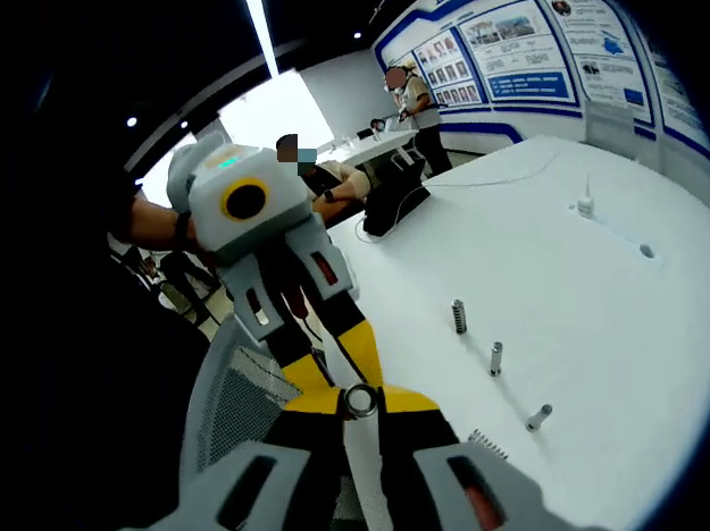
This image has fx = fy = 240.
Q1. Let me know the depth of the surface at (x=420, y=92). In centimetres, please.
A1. 178.0 centimetres

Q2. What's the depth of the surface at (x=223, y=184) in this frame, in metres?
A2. 0.105 metres

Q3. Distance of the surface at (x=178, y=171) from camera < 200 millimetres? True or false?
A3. true

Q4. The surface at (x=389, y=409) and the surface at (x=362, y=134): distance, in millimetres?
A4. 3494 millimetres

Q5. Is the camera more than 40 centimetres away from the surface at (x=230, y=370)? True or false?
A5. false

